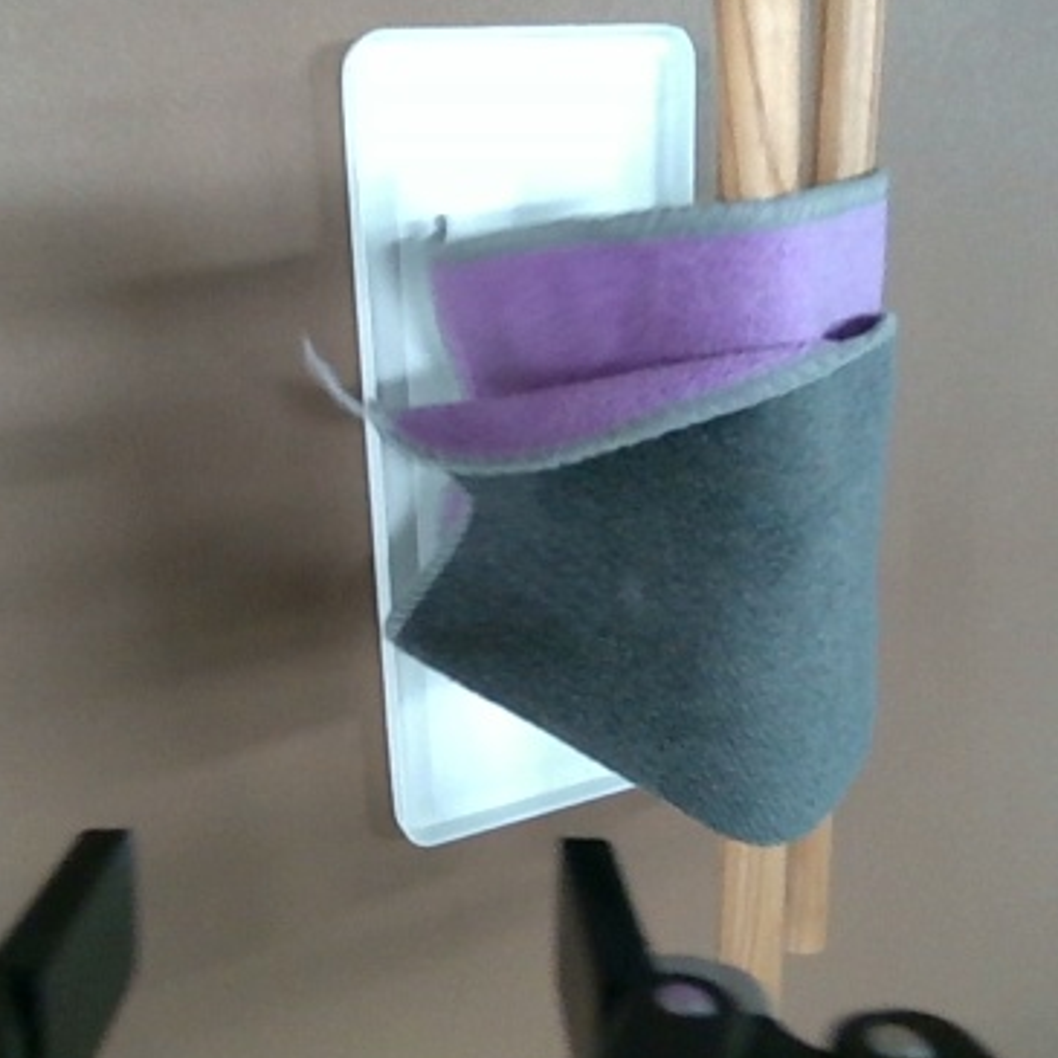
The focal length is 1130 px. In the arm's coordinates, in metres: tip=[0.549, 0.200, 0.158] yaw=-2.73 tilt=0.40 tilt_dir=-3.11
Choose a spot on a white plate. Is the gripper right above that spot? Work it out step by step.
White plate: pixel (476, 128)
Where the gripper would land: (163, 607)
Error right in the picture ≈ 0.094 m
Error up in the picture ≈ 0.127 m
Picture right, in the arm's axes = (cos(yaw), sin(yaw)) = (cos(-2.73), sin(-2.73)) = (-0.916, -0.400)
Picture up, in the arm's axes = (-sin(yaw), cos(yaw)) = (0.400, -0.916)
Move = error right · picture right + error up · picture up = 0.094 · (-0.916, -0.400) + 0.127 · (0.400, -0.916) = (-0.035, -0.154) m
Target = tip + move = (0.549, 0.200) + (-0.035, -0.154) = (0.514, 0.046) m
Distance to move = √((-0.035)² + (-0.154)²) = 0.158 m
Lined up (within 0.02 m)? 0.158 ≥ 0.02, so no
